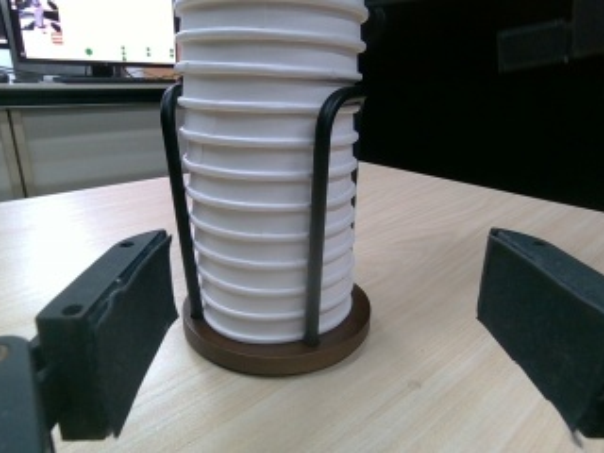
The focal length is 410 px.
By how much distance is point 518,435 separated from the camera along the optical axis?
0.169m

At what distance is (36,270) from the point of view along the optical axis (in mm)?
288

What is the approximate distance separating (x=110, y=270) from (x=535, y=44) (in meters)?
0.282

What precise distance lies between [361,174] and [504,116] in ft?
1.049

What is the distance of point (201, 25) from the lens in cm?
16.1

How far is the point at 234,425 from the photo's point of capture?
6.58 inches

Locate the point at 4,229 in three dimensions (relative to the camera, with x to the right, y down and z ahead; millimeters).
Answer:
(-270, 3, 360)

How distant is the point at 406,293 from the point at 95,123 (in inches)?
53.18

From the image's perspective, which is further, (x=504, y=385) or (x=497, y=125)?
(x=497, y=125)

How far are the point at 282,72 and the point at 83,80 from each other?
1.454 meters

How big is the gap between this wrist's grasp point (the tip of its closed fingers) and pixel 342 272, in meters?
0.096

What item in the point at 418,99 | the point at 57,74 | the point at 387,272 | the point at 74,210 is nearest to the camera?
the point at 387,272

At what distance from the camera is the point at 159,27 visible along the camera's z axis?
1.644 m

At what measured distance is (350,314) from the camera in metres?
0.226

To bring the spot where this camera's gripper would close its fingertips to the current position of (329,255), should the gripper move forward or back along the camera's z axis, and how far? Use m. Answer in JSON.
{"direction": "forward", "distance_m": 0.082}

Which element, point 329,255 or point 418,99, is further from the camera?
point 418,99

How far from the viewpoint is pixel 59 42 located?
57.01 inches

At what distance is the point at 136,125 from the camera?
141.8 centimetres

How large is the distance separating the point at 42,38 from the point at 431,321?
1702mm

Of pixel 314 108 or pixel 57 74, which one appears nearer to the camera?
pixel 314 108

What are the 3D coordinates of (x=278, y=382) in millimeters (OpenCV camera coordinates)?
(-11, 73, 192)

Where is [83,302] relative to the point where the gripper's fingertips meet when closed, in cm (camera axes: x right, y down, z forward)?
(-3.7, 0.3, -5.6)

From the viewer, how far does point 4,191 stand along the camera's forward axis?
3.980 ft

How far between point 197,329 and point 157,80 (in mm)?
1387

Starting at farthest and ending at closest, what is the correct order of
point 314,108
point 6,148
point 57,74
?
point 57,74
point 6,148
point 314,108

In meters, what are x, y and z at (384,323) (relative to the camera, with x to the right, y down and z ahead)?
(0.048, 0.057, 0.242)

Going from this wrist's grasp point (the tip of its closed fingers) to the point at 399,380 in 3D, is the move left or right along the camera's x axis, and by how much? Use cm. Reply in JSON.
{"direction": "right", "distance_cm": 4.1}
